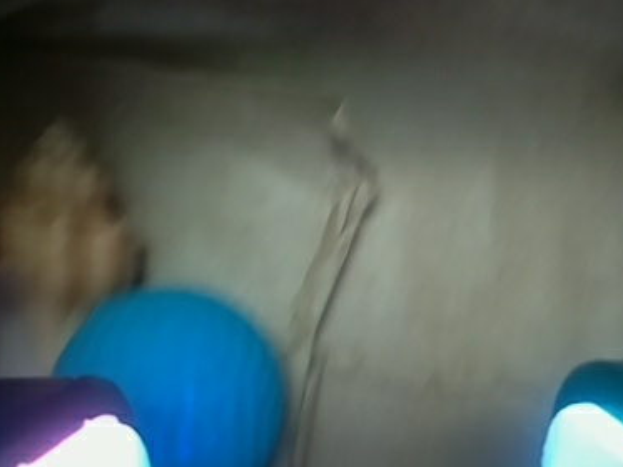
**Question:** From the viewpoint of this shot, is the surface at column 541, row 334 under 0.3 m away? Yes or no?
**Answer:** yes

**Question:** Is the camera more than 0.08 m away from the surface at column 558, row 225? Yes or no?
**Answer:** yes

**Question:** i need the depth for the surface at column 458, row 409
Answer in m. Answer in a sentence.
**Answer:** I'd say 0.122 m.

**Question:** I want to know how far the surface at column 558, row 225 is from the surface at column 525, row 114. Answer in m. Tell me briefly.
**Answer:** Around 0.028 m.

**Question:** What's the distance from my viewpoint to the surface at column 476, row 334? Answer in m. Tell me briefly.
**Answer:** Estimated at 0.124 m.

